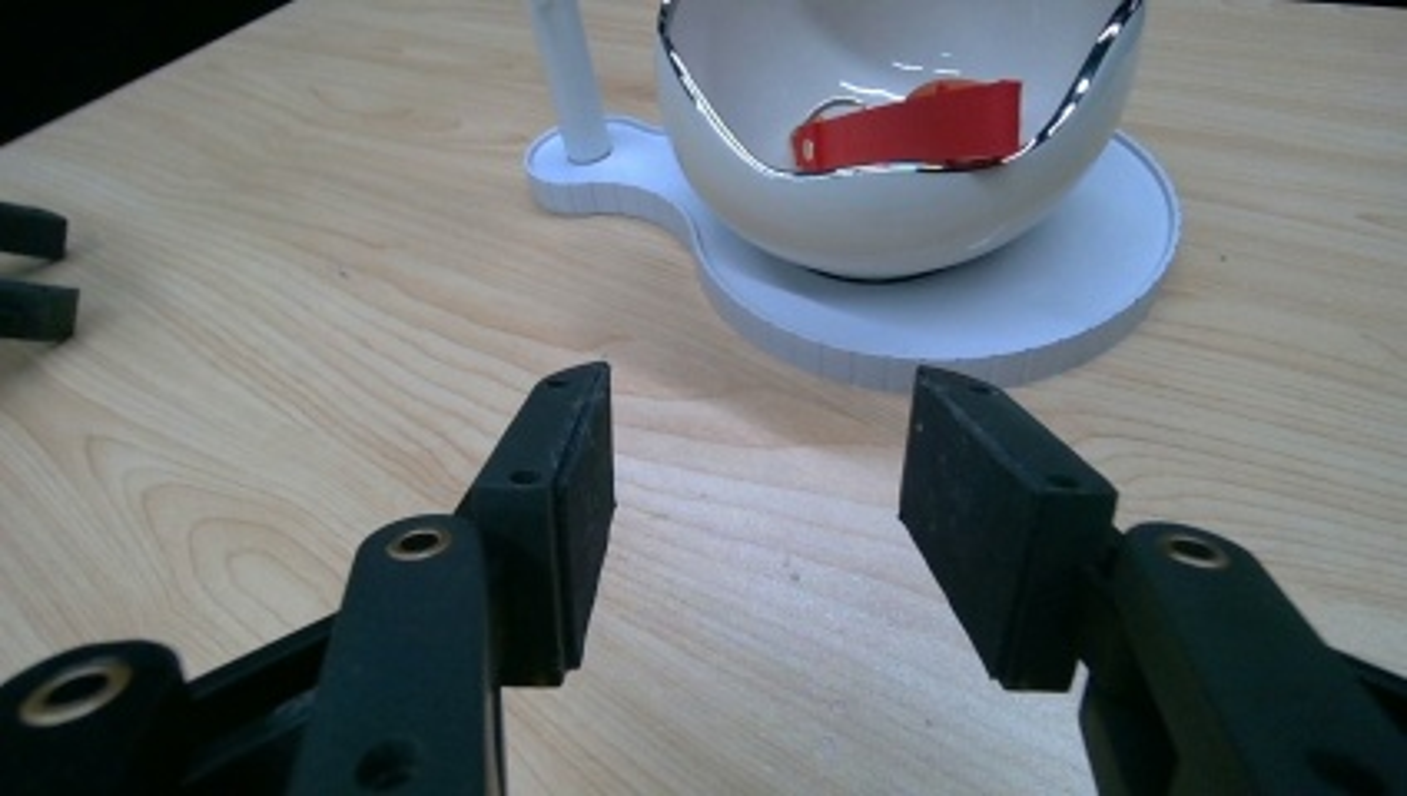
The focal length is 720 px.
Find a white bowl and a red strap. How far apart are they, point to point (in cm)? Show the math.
White bowl: pixel (758, 58), depth ~ 25.9 cm
Red strap: pixel (954, 124), depth ~ 17.1 cm
Difference across the image ~ 7.0 cm
Depth difference = 25.9 - 17.1 = 8.8 cm
Straight-line distance = sqrt(difference across the image**2 + depth difference**2) = sqrt(7.0**2 + 8.8**2) = 11.2 cm
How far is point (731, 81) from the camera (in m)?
0.252
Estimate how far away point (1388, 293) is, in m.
0.222
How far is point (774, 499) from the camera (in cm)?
20.4
